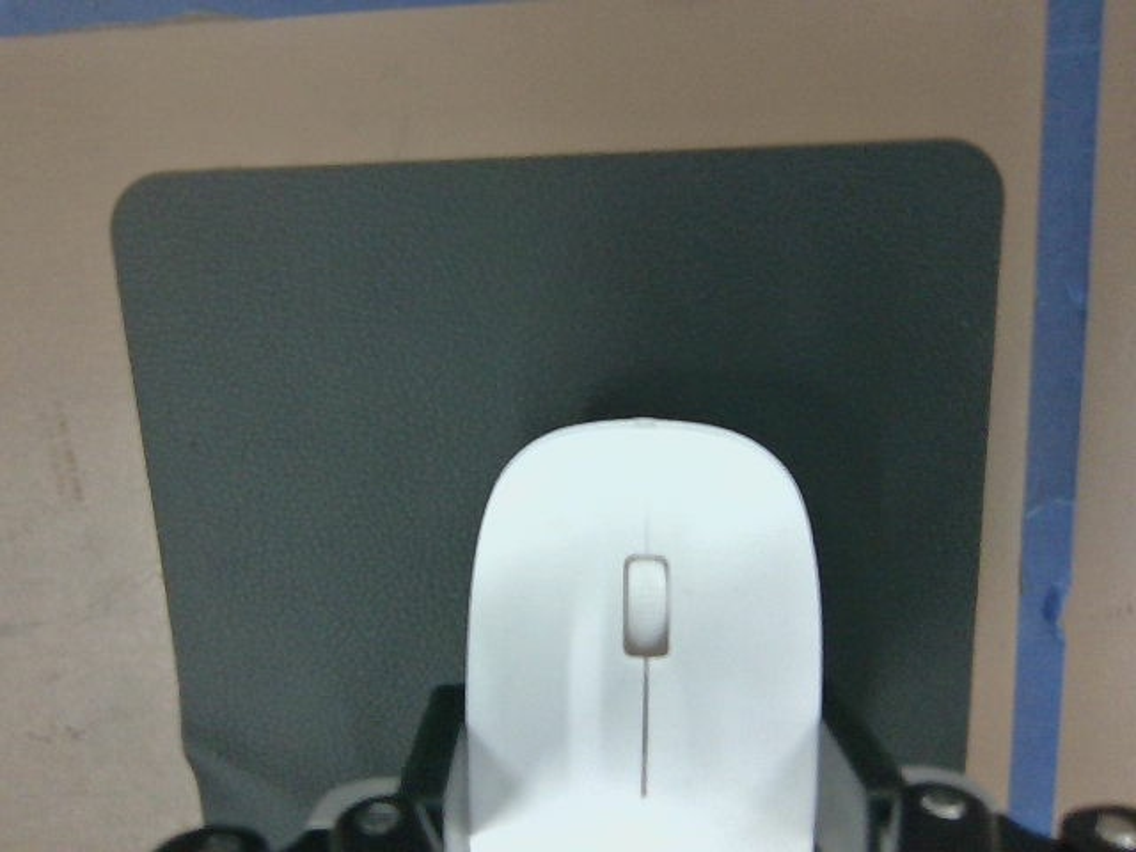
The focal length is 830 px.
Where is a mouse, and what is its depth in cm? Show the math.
Pixel: (645, 638)
Endpoints: (467, 635), (819, 635)
Size in pixels = 819 - 467 = 352 px
Real size ~ 5.9 cm
Distance = focal length * real size / size in pixels = 830 * 5.9 / 352 = 13.9 cm
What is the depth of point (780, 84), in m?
0.147
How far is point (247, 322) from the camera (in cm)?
15.8
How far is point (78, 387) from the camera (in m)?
0.161
